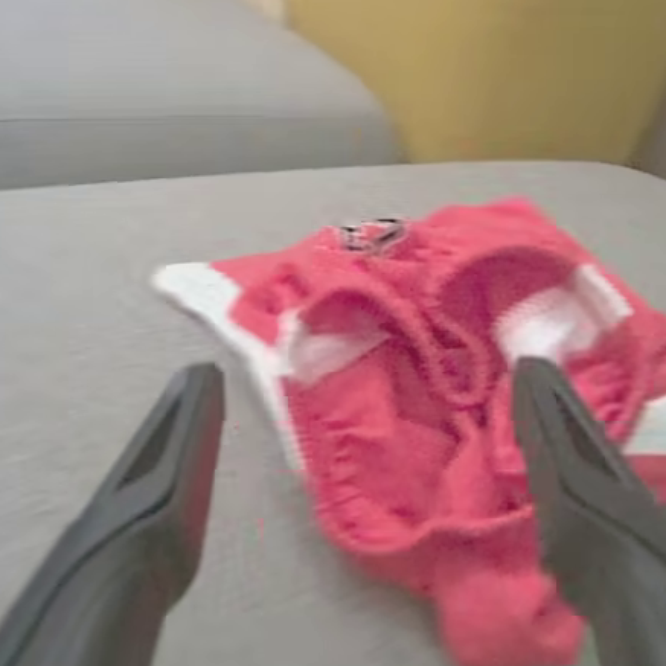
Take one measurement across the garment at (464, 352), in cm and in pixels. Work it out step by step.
Physical size ≈ 11.6 cm
Edge pixels: (318, 520), (567, 236)
Size in the image = √((567 − 318)² + (520 − 236)²) = 378 px
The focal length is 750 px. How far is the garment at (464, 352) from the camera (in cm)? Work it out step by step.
Depth = focal length × physical size / size in the image = 750 × 11.6 / 378 = 23.0 cm
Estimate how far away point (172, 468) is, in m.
0.086
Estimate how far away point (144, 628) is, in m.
0.076
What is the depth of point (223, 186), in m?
0.447
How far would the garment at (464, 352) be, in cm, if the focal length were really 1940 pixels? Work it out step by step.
Depth = focal length × physical size / size in the image = 1940 × 11.6 / 378 = 59.5 cm
